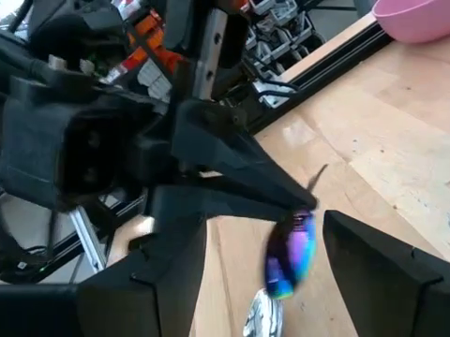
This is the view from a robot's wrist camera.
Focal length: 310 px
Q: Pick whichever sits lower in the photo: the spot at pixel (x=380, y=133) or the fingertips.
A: the fingertips
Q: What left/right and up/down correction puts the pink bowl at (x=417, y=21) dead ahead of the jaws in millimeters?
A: right: 238; up: 101
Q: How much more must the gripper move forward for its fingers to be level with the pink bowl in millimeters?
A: 360
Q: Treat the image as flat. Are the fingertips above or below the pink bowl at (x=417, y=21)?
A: below
